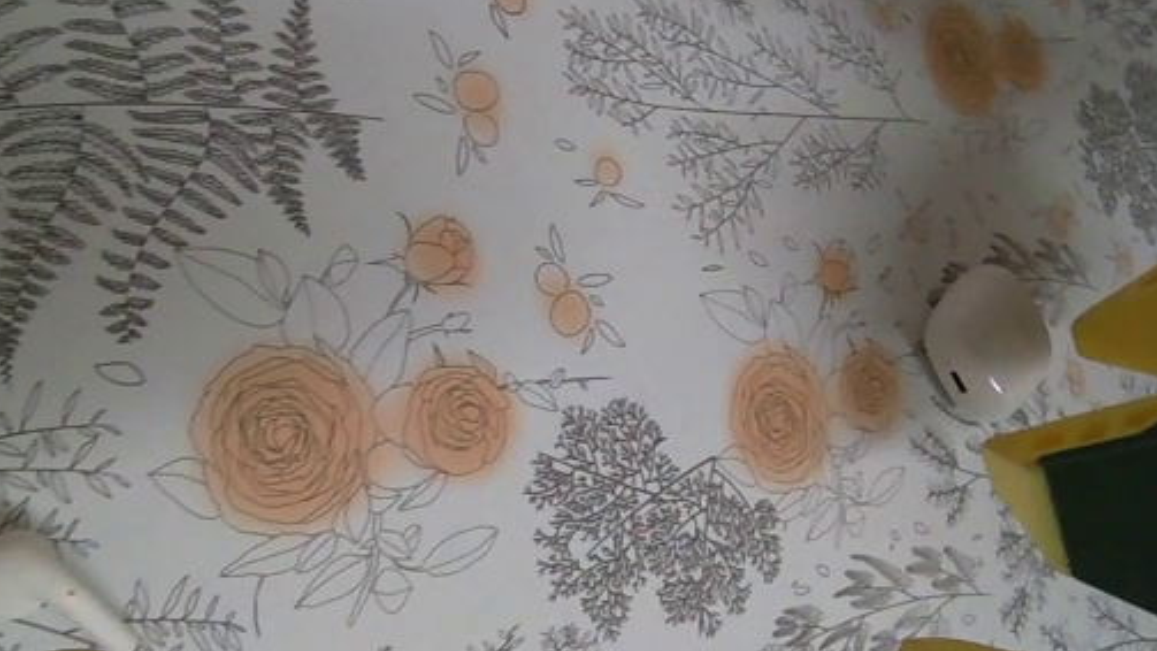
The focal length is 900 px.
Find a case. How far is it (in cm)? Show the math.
Location: (987, 339)
Edges: (946, 288), (1030, 392)
Size in the image = √((1030 - 946)² + (392 - 288)²) = 134 px
Actual size ≈ 4.3 cm
Distance = focal length · actual size / size in the image = 900 · 4.3 / 134 = 28.9 cm
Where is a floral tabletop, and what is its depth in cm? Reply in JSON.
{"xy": [663, 150], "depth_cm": 25.5}
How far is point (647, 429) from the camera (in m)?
0.239
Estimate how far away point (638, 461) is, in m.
0.236
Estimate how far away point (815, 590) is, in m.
0.262
